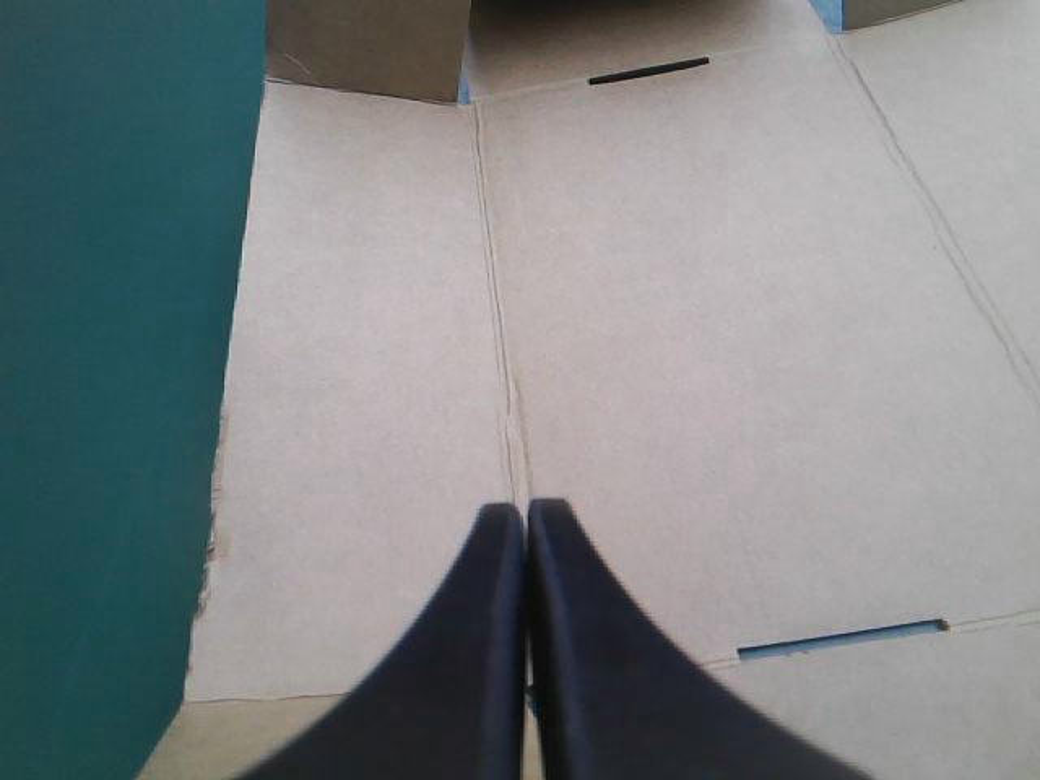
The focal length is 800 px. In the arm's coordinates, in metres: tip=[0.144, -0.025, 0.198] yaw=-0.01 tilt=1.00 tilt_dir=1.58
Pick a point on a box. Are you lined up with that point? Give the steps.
Box: at (683, 325)
Where the gripper would land if it went straight down: (544, 742)
Error right in the picture ≈ 0.058 m
Error up in the picture ≈ 0.135 m
Picture right, in the arm's axes = (cos(yaw), sin(yaw)) = (cos(-0.01), sin(-0.01)) = (1.000, -0.010)
Picture up, in the arm's axes = (-sin(yaw), cos(yaw)) = (0.010, 1.000)
Move = error right × picture right + error up × picture up = 0.058 × (1.000, -0.010) + 0.135 × (0.010, 1.000) = (0.059, 0.134) m
Goal = tip + move = (0.144, -0.025) + (0.059, 0.134) = (0.203, 0.109) m
Distance to move = √(0.059² + 0.134²) = 0.146 m
Lined up (within 0.02 m)? 0.146 ≥ 0.02, so no
